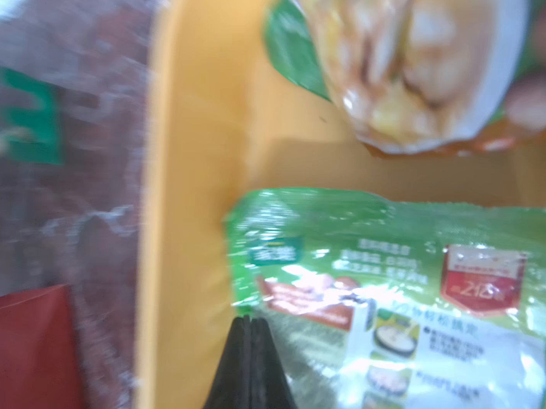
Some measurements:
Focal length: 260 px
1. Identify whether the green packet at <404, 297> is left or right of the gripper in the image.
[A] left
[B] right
[B]
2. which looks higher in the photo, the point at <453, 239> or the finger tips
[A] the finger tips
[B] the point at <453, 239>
[B]
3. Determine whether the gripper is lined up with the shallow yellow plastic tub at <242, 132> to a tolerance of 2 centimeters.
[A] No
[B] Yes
[A]
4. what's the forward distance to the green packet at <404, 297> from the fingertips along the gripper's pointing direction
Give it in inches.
0.5 inches
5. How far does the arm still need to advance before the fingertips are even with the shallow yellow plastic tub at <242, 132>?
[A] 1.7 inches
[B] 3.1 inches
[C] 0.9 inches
[B]
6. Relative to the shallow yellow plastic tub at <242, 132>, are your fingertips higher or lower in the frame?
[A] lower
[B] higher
[A]
